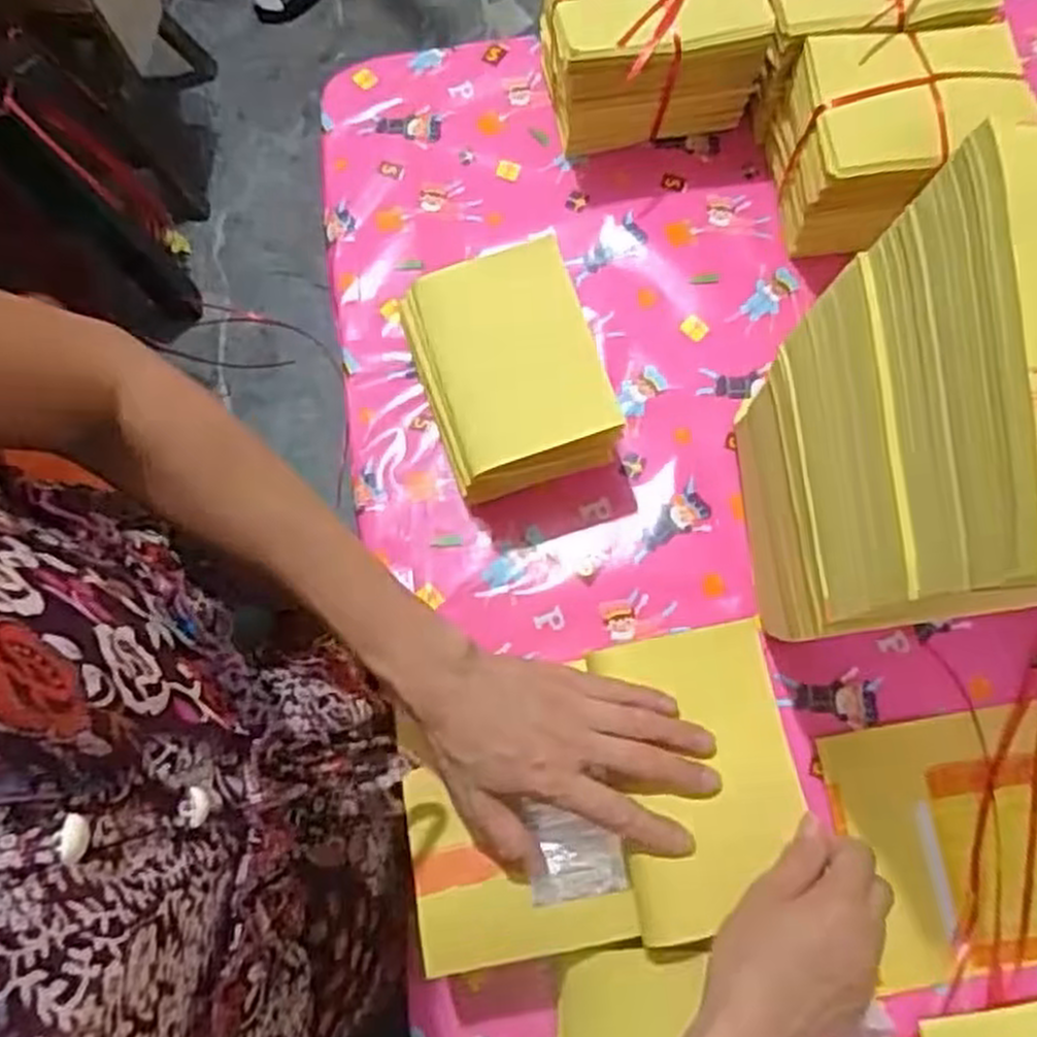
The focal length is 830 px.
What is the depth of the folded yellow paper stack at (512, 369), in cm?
65.4
